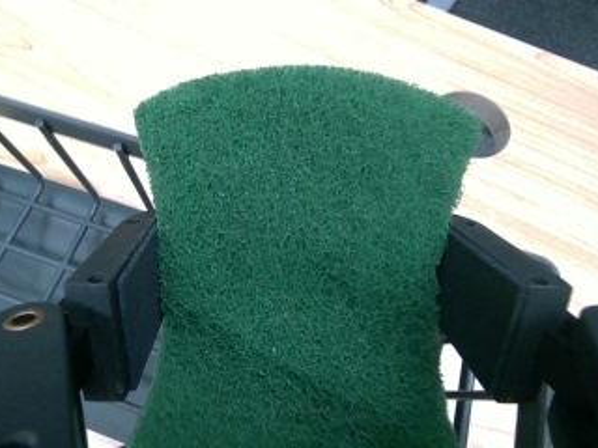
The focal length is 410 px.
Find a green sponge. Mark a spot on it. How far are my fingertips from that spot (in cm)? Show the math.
Where the fingertips would meet: pixel (294, 247), depth ≈ 11.2 cm
Green sponge: pixel (305, 157), depth ≈ 8.1 cm
Forward = object depth - fingertip depth = 8.1 - 11.2 = -3.1 cm
Right of the fingertips ≈ 0.0 cm
Down from the fingertips ≈ -2.0 cm
Straight-line distance = sqrt(forward^2 + right^2 + down^2) = sqrt((-3.1)^2 + 0.0^2 + (-2.0)^2) = 3.7 cm
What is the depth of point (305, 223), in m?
0.080
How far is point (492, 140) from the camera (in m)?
0.254
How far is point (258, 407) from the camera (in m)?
0.082
